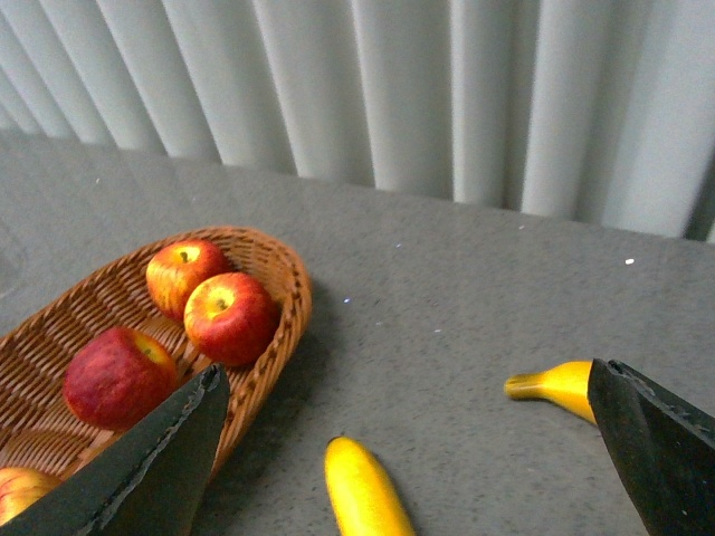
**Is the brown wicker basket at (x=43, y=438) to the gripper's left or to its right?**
left

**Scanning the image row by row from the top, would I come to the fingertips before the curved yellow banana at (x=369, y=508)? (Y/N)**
Y

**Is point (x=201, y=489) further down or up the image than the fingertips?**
down

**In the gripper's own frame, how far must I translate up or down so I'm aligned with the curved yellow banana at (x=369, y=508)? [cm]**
down: 16.5 centimetres

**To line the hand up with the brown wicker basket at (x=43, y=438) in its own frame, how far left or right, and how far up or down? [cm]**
left: 26.2 centimetres, down: 22.3 centimetres

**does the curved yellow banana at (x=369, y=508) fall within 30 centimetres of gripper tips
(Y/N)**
Y

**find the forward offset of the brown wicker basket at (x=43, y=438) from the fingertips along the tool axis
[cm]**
approx. 16.3 centimetres

